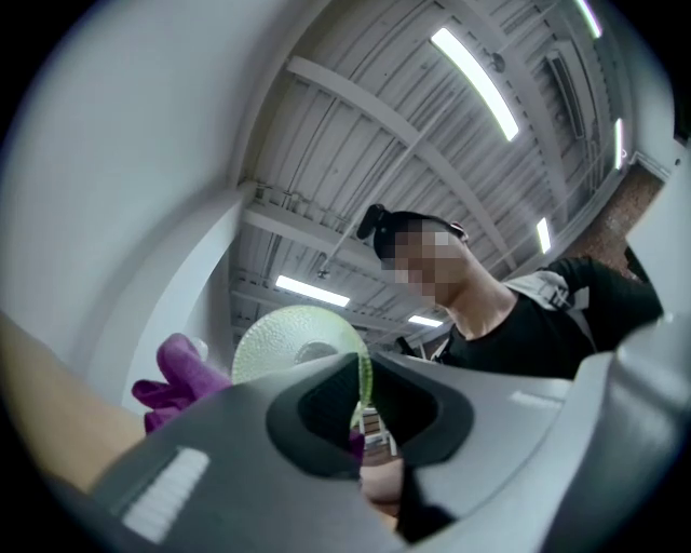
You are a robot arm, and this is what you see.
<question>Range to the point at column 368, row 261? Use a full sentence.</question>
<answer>Measured from the camera, the point at column 368, row 261 is 7 feet away.</answer>
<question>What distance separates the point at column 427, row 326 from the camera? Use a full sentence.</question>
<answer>The point at column 427, row 326 is at a depth of 14 feet.</answer>
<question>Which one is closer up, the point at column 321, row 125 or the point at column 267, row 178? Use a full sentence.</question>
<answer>Comparing how far the point at column 321, row 125 and the point at column 267, row 178 are from the camera, the nearer is the point at column 321, row 125.</answer>
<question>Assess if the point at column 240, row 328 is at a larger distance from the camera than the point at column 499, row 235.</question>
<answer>yes</answer>
